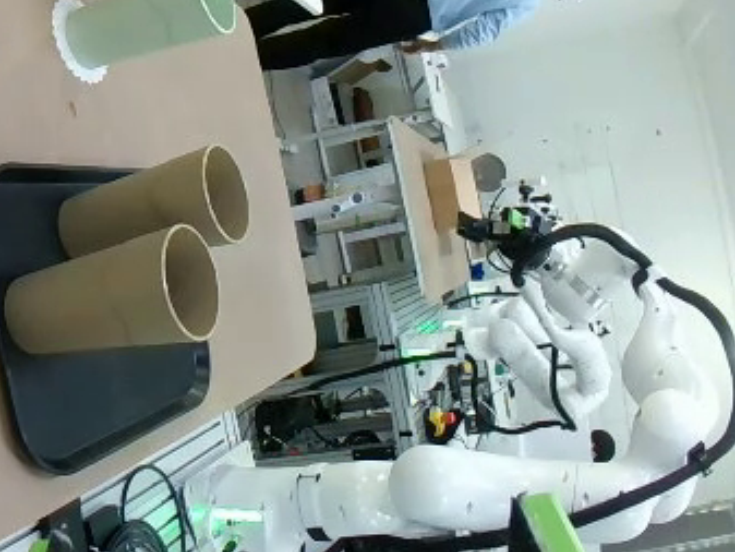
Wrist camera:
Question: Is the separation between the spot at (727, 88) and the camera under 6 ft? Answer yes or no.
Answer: no

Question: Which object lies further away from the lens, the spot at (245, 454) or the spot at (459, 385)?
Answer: the spot at (459, 385)

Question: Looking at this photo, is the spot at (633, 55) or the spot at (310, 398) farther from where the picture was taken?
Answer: the spot at (633, 55)

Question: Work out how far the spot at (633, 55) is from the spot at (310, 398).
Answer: about 11.4 ft

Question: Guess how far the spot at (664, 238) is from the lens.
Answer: about 16.7 ft

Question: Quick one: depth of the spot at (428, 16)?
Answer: about 9.2 ft

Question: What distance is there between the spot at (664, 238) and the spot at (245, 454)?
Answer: about 14.6 ft

